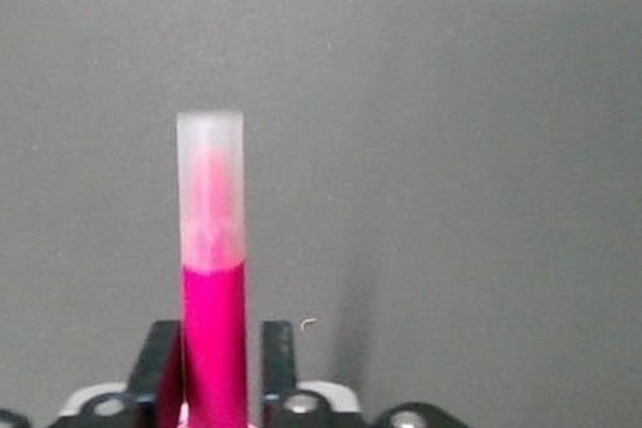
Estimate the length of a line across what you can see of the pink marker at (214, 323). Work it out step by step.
Physical size ~ 1.4 cm
Opposite edges: (186, 324), (245, 323)
Size in the image = sqrt((245 - 186)**2 + (324 - 323)**2) = 59 px
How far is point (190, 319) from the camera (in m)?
0.151
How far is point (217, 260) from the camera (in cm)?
15.1
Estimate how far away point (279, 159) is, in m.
0.358
